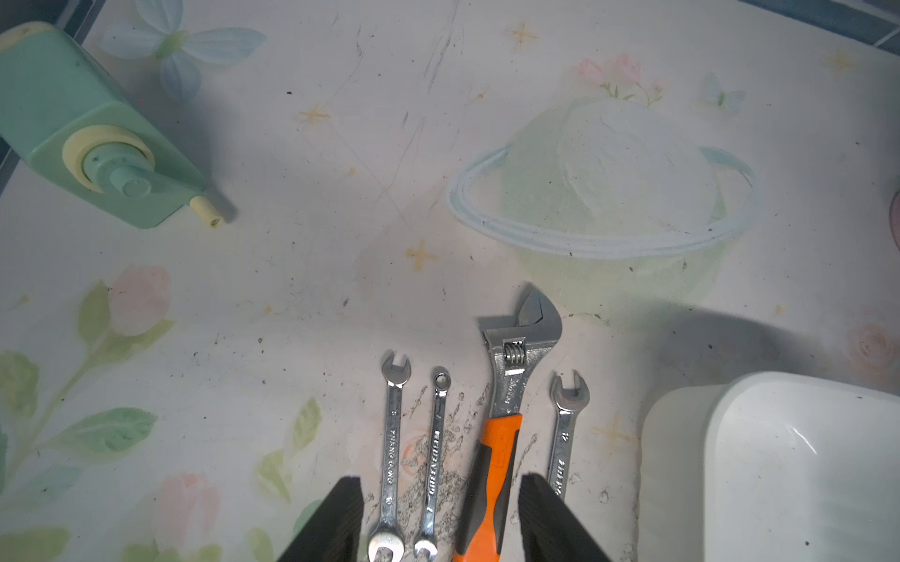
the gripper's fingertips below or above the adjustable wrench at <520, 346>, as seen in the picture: Below
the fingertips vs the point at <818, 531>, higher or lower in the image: Higher
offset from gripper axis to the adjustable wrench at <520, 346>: Right 0.056 m, down 0.039 m
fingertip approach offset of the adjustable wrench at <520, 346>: 0.121 m
